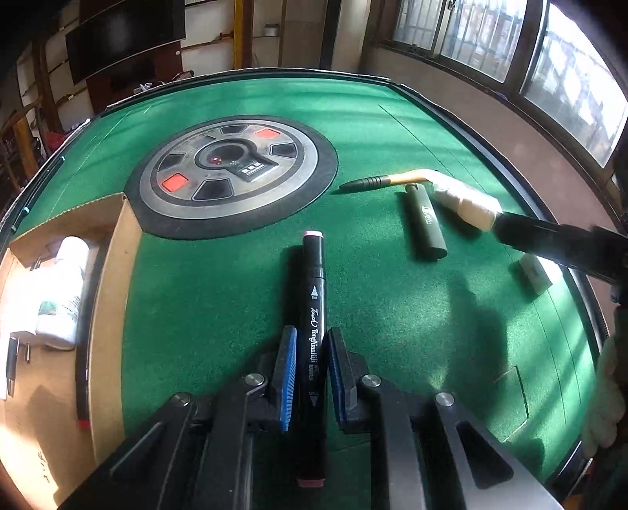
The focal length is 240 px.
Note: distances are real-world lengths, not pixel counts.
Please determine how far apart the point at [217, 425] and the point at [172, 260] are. 12.8 centimetres.
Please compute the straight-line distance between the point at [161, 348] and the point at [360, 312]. 12.1 centimetres.
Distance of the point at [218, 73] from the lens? 42.9 centimetres.
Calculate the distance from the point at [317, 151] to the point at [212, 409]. 24.7 centimetres.
